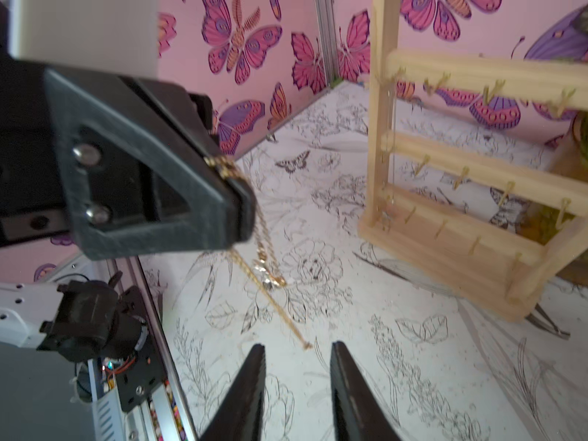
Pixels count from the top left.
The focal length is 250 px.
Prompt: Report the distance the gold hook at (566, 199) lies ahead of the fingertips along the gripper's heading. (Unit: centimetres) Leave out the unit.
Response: 13.7

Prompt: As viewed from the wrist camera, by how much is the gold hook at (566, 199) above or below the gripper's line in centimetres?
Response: 0.4 up

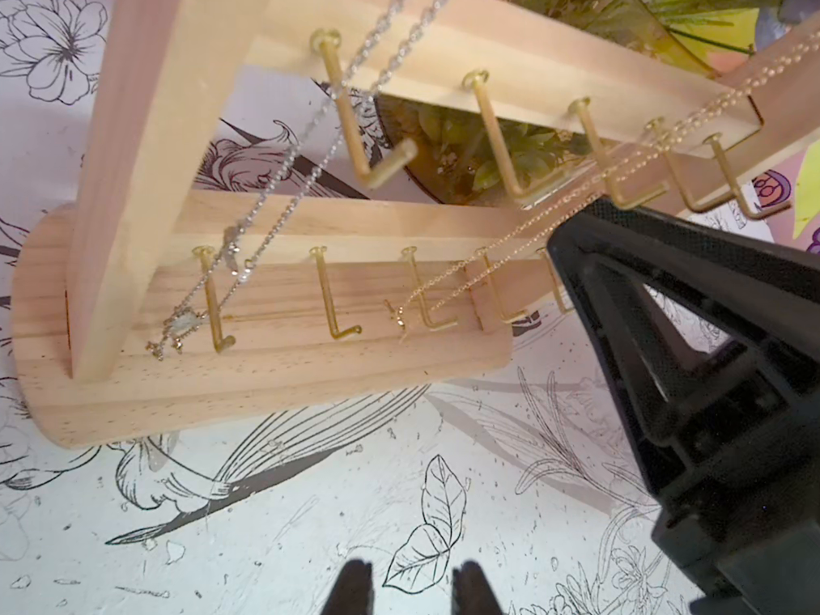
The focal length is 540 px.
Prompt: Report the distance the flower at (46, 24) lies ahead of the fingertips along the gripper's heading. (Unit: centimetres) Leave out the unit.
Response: 21.5

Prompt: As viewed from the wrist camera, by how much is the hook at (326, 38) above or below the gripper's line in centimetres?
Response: 8.0 up

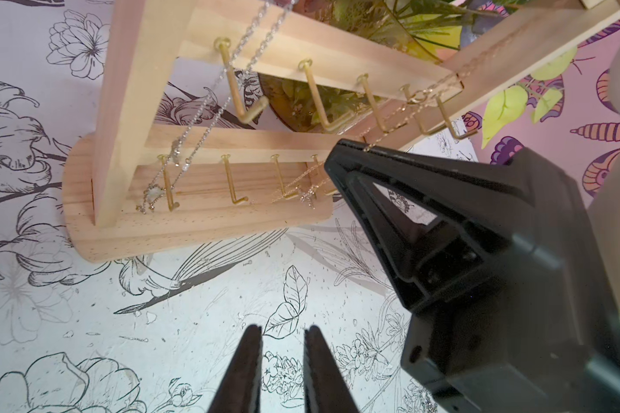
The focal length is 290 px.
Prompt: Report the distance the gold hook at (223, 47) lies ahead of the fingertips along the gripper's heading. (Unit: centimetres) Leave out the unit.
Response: 5.0

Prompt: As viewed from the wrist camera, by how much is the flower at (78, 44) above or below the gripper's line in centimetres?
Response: 7.1 up

